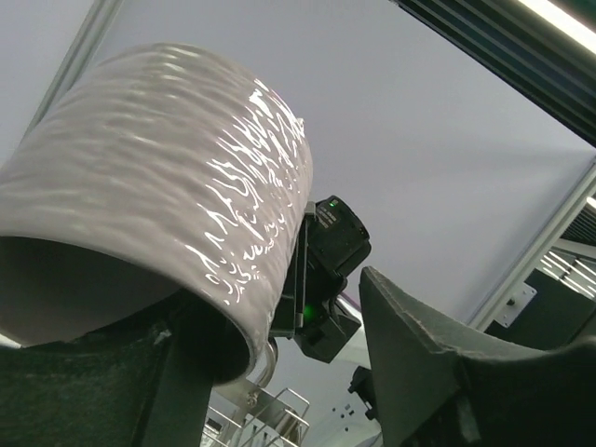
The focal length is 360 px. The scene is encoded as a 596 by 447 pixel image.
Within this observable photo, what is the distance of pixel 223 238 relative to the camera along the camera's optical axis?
0.295 feet

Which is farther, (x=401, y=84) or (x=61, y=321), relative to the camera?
(x=401, y=84)

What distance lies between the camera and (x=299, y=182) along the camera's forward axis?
13.2 cm

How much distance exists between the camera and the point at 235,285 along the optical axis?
0.088 meters

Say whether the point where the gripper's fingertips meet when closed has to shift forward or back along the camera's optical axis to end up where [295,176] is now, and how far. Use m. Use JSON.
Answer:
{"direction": "back", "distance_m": 0.021}

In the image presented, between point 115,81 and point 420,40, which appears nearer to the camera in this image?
point 115,81

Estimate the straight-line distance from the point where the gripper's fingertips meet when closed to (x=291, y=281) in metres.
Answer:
0.087

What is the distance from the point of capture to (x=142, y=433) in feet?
0.238

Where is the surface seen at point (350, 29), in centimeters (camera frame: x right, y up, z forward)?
(10.4, 41.0, 73.7)

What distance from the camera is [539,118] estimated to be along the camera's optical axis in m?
0.741

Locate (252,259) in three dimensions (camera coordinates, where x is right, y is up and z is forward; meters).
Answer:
(-0.013, -0.008, 0.096)

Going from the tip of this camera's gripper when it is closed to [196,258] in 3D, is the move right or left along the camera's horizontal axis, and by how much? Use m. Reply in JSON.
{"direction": "left", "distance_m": 0.020}

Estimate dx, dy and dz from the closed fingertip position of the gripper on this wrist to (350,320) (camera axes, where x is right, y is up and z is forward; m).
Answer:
(0.057, -0.079, 0.233)

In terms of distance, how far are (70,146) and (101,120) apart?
11 millimetres

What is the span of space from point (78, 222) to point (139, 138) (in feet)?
0.090

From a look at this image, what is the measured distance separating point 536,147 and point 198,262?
0.864 m

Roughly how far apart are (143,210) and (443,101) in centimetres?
78.8

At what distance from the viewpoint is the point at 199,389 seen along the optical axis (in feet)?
0.347

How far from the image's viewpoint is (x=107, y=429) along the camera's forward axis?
0.201 feet

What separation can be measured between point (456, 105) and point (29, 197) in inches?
31.82

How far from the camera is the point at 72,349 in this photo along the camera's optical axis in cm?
6.3

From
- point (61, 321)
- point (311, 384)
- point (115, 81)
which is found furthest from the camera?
point (311, 384)

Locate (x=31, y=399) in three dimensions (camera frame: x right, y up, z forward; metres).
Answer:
(-0.034, -0.022, 0.045)

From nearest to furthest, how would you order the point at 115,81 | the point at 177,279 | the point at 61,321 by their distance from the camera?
the point at 177,279 < the point at 115,81 < the point at 61,321

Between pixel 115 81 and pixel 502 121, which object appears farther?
pixel 502 121

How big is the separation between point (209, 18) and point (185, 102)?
78.7 cm

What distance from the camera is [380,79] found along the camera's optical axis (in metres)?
0.746
